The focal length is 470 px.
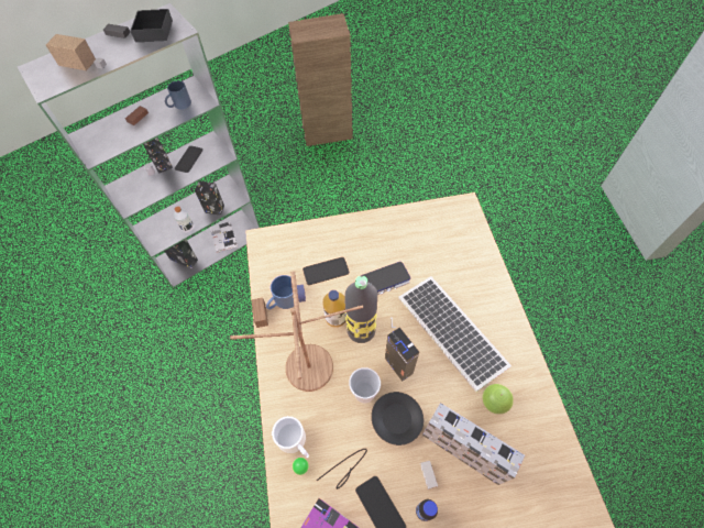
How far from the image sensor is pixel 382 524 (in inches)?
46.16

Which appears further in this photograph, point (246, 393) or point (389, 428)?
point (246, 393)

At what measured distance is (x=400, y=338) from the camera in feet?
4.064

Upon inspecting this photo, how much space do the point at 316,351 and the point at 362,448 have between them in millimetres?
300

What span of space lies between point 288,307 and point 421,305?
1.364 ft

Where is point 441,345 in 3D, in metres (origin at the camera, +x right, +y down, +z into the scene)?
(0.263, 0.243, 1.404)

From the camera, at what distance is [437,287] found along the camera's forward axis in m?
1.500

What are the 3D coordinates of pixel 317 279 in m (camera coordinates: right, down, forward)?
(-0.114, 0.053, 1.531)

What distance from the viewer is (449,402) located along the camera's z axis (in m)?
1.333

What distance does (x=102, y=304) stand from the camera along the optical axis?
246.1 cm

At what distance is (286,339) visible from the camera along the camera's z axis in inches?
56.52

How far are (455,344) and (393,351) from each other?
0.229 metres

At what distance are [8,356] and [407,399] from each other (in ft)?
7.047

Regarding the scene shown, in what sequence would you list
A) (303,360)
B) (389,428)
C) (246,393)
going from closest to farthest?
(389,428) < (303,360) < (246,393)

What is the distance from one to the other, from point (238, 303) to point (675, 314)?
217.9 centimetres

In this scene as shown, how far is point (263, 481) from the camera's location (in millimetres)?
2011

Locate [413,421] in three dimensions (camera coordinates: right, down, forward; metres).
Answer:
(0.166, 0.433, 1.300)

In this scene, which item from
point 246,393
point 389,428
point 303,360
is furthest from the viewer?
point 246,393

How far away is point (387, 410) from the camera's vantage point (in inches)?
51.90

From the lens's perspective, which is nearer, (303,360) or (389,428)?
(389,428)

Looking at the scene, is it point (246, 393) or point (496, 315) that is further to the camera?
point (246, 393)

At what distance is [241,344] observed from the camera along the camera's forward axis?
7.650 feet

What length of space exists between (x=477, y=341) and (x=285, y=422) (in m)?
0.602
